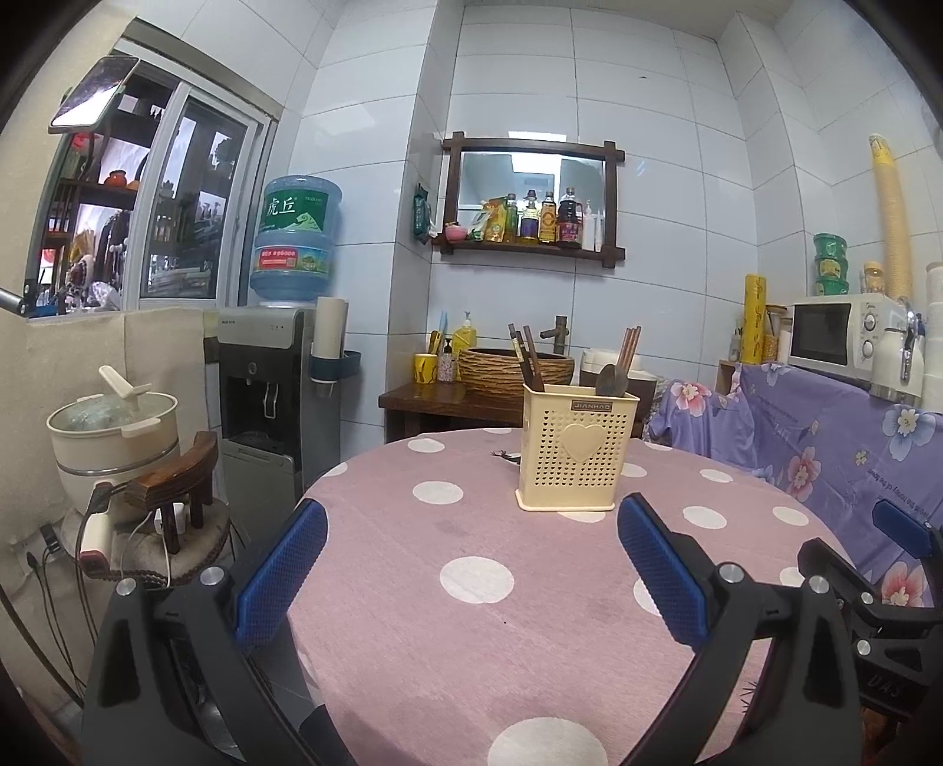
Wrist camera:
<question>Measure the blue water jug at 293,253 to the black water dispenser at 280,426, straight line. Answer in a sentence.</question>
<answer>Taking depth into account, the blue water jug at 293,253 and the black water dispenser at 280,426 are 19.6 in apart.</answer>
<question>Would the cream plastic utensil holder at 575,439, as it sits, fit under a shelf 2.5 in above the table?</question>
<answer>no</answer>
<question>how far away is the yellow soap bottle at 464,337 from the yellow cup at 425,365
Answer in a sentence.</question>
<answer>A straight line from the yellow cup at 425,365 to the yellow soap bottle at 464,337 would be 7.8 in long.</answer>
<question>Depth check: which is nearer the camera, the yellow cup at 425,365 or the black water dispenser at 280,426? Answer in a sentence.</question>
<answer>In this photo, of the yellow cup at 425,365 and the black water dispenser at 280,426, the one closer to the camera is the black water dispenser.</answer>
